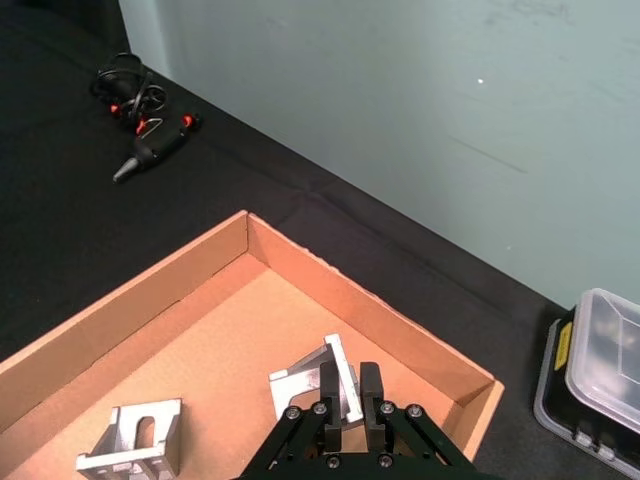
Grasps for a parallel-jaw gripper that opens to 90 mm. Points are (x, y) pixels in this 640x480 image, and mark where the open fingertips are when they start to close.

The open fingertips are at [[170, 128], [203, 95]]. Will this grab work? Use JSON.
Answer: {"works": false, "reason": "finger_hits_object"}

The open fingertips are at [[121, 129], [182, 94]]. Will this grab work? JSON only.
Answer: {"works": true}

